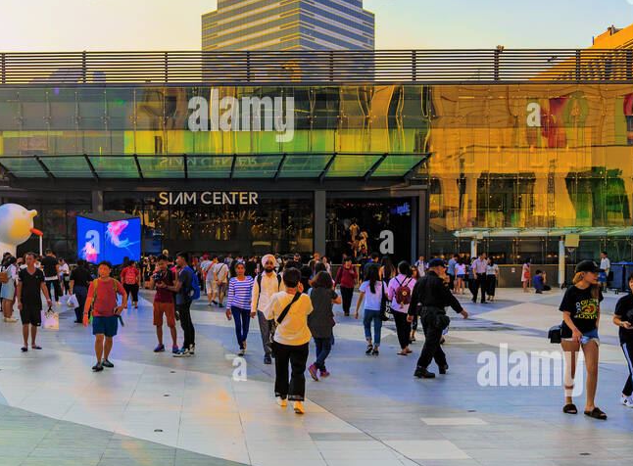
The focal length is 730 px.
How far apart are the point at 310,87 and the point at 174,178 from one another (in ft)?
31.3

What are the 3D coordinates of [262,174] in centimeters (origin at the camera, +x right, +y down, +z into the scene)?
(-301, -322, 3997)

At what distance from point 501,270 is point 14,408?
30.7m

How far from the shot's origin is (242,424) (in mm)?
8292

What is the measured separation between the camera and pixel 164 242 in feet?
141

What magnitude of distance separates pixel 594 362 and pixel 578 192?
36.8 meters

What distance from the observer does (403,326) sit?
45.8 feet

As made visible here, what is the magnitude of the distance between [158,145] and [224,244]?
7034mm

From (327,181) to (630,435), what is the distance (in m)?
32.8

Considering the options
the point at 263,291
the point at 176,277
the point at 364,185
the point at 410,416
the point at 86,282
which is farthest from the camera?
the point at 364,185

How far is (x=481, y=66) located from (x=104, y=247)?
29173 mm

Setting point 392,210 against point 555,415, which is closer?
point 555,415

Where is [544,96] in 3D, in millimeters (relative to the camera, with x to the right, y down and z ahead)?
(13187, -8050, 43675)

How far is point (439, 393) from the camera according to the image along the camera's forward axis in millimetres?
10450

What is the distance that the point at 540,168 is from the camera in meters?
43.4

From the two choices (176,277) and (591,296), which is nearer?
(591,296)

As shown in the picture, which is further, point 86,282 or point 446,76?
point 446,76

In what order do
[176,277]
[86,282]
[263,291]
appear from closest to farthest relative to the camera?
[263,291] < [176,277] < [86,282]

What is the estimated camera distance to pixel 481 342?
16181mm

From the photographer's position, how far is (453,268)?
29.7m

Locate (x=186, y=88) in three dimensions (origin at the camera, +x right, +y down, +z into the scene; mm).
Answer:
(-7600, -8460, 41777)

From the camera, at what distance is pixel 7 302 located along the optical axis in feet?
61.5

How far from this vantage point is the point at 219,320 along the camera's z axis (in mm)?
19929
